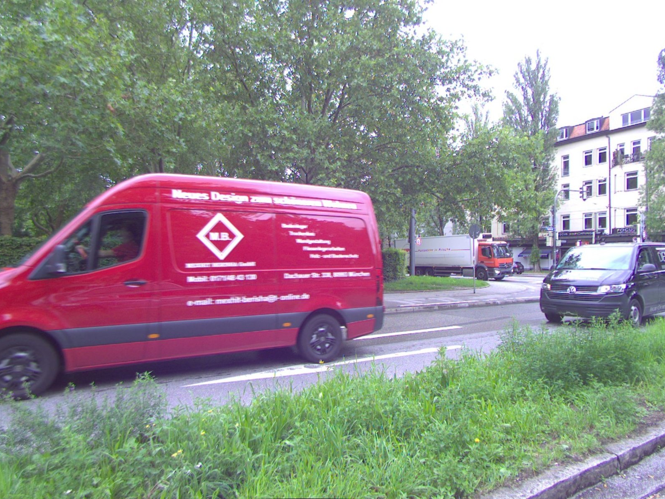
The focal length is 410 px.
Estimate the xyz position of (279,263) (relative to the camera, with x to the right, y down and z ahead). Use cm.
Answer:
(-74, 18, 567)

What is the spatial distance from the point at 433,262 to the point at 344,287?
32073 mm

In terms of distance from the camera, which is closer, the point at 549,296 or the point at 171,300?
the point at 171,300

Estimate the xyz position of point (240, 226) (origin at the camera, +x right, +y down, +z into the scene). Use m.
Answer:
(-1.24, -0.29, 5.43)

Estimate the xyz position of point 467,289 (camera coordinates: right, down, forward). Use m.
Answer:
(5.83, 1.68, 18.06)

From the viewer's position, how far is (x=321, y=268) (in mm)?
5969

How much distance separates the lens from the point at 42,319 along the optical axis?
4.20 metres

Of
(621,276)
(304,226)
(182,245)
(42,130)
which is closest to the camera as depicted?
(182,245)

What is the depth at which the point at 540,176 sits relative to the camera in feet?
190

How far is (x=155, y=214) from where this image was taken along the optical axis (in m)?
4.95

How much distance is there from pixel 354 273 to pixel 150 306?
115 inches

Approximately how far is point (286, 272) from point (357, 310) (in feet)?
4.80

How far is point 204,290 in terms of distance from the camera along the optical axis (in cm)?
510

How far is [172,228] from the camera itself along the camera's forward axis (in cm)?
511

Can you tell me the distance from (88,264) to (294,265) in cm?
256

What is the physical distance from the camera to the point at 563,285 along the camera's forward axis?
10335 mm

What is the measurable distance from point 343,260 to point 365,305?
760 mm

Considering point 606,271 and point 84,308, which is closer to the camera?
point 84,308

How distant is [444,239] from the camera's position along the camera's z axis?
118 ft

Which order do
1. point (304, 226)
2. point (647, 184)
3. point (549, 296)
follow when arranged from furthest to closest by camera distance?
point (647, 184), point (549, 296), point (304, 226)

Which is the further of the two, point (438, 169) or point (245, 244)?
point (438, 169)

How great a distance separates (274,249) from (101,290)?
2.19m

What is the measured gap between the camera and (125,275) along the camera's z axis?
4.62m
